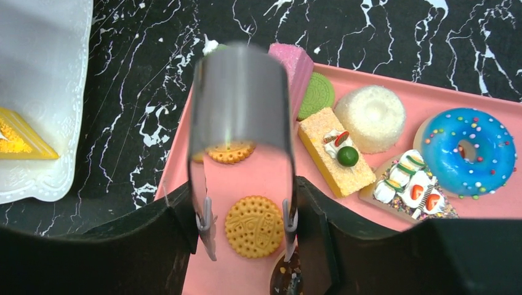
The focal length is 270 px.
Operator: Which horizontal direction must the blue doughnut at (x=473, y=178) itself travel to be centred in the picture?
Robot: left
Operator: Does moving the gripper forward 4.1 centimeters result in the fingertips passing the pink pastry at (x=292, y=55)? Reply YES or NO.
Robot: NO.
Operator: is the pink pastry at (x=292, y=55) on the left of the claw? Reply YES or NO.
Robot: NO.
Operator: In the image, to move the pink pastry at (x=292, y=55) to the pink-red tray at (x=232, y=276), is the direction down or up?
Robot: down
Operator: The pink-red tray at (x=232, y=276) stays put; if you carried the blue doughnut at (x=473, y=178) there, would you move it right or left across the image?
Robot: left
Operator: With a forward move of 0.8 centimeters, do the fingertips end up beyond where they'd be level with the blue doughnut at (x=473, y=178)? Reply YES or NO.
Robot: NO.
